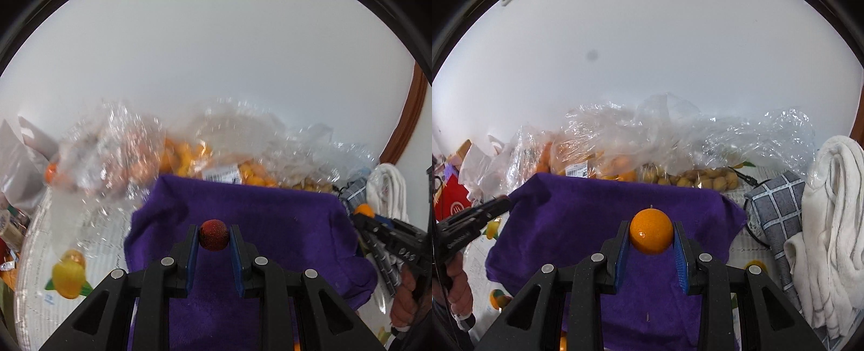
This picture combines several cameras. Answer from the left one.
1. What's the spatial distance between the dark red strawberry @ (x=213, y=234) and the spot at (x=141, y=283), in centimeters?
roughly 5.9 centimeters
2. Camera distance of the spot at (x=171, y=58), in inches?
roughly 7.8 inches
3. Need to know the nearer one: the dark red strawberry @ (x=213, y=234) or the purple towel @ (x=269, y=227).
the dark red strawberry
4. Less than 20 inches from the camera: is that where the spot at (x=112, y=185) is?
yes
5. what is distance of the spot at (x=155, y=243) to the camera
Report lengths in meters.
roughly 0.153 meters
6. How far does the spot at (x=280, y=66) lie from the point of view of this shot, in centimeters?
roughly 21.5 centimeters
